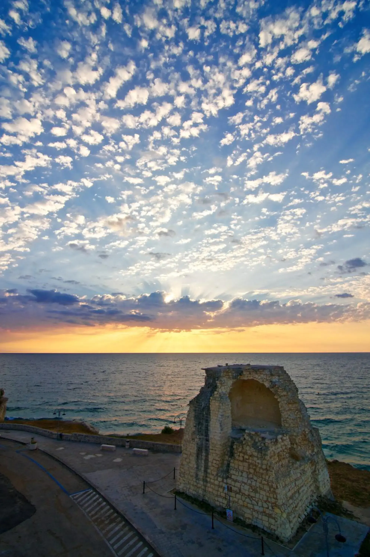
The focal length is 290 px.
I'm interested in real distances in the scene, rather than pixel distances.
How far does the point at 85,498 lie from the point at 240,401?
1146cm

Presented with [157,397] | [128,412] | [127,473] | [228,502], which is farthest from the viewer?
[157,397]

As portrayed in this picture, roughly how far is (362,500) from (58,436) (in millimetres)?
27617

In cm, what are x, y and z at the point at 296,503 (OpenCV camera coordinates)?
(575, 1159, 1484)

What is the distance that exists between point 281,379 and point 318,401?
194 ft

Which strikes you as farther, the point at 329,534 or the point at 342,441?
the point at 342,441

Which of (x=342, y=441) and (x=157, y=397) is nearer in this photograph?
(x=342, y=441)

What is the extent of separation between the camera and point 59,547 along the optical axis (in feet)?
44.3

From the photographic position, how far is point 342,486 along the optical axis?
21.5 metres

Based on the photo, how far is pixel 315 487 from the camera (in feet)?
55.6

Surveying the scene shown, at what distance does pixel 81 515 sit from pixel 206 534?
23.3 ft

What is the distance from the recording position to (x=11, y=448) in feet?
90.4

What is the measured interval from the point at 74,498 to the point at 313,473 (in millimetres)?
14655

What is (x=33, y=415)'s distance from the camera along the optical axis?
5862 centimetres

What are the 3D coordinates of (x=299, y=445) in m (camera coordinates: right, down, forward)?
(6.65, 9.73, 16.77)

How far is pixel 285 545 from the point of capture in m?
13.2

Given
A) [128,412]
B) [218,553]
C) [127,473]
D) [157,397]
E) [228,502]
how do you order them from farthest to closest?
[157,397]
[128,412]
[127,473]
[228,502]
[218,553]

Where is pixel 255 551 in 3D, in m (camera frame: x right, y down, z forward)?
(3.14, 12.22, 12.92)

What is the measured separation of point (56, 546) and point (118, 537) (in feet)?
9.42

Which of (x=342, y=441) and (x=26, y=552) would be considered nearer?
(x=26, y=552)

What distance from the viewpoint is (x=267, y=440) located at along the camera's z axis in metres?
14.7

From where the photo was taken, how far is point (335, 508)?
54.7 ft

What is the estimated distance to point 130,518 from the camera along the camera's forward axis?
15453 millimetres
